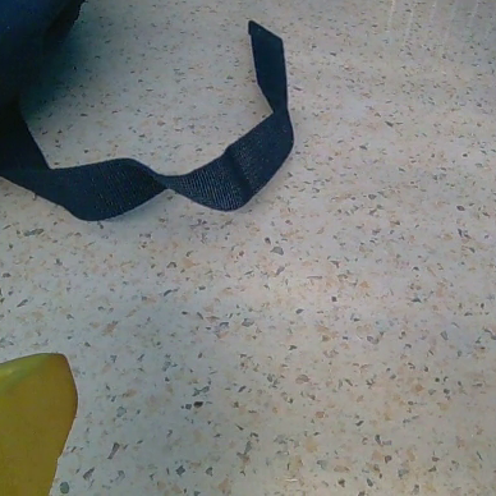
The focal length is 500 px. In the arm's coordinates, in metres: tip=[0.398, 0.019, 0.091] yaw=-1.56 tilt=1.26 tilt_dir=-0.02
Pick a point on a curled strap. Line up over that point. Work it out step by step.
Curled strap: pixel (160, 183)
Going straight down, the gripper lands: below the picture
Offset right in the picture ~ -0.060 m
Offset up in the picture ~ 0.104 m
Picture right, in the arm's axes = (cos(yaw), sin(yaw)) = (cos(-1.56), sin(-1.56)) = (0.011, -1.000)
Picture up, in the arm's axes = (-sin(yaw), cos(yaw)) = (1.000, 0.011)
Move = offset right * picture right + offset up * picture up = -0.060 * (0.011, -1.000) + 0.104 * (1.000, 0.011) = (0.103, 0.061) m
Target = tip + move = (0.398, 0.019) + (0.103, 0.061) = (0.501, 0.080) m
Length of the move = sqrt(0.103**2 + 0.061**2) = 0.120 m
Lined up before moving (within 0.02 m)? 0.120 >= 0.02, so no
